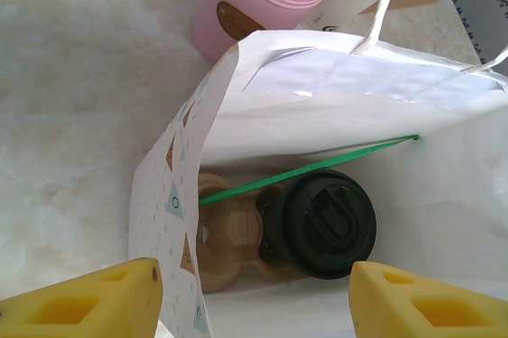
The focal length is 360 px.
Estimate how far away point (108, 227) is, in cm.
33.4
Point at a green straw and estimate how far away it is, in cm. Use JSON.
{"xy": [314, 167], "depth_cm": 29.7}
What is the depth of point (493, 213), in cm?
23.8
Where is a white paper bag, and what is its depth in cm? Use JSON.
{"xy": [332, 99], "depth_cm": 20.7}
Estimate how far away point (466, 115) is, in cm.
24.6
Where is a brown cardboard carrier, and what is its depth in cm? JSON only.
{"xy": [218, 239], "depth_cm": 34.9}
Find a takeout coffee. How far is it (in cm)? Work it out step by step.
Location: (323, 221)
Edges: (317, 277), (320, 170)
Apparent size = √((320 − 317)² + (277 − 170)²) = 107 px
Real size ≈ 8.4 cm
Distance from the camera = focal length × real size / apparent size = 360 × 8.4 / 107 = 28.3 cm
